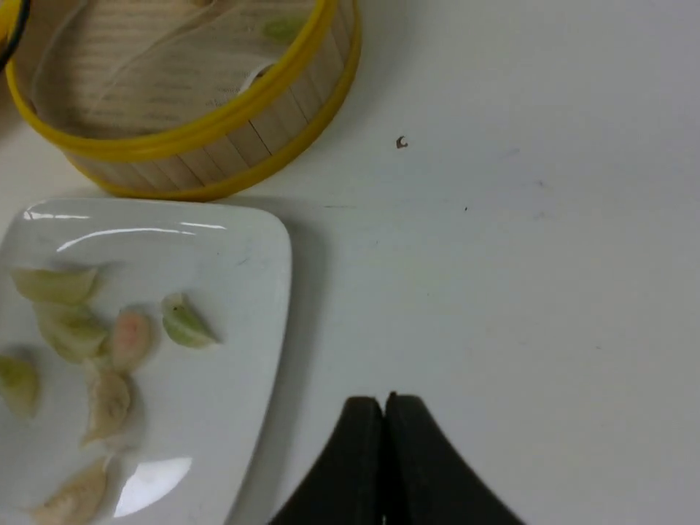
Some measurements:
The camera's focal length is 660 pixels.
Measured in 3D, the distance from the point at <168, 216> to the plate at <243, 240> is 63 mm.
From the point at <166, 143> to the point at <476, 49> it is 230 mm.
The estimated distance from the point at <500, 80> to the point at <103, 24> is 322 mm.
